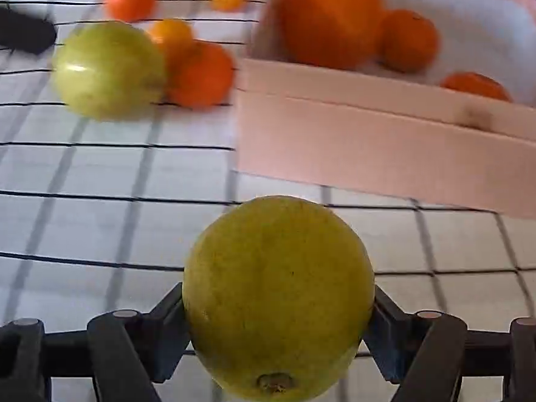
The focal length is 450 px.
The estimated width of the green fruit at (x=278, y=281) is 5 centimetres.
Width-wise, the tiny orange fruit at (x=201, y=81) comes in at 3 centimetres.
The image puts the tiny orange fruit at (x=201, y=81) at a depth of 25 centimetres.
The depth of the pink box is 20 centimetres.
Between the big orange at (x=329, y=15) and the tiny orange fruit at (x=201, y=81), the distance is 9 centimetres.
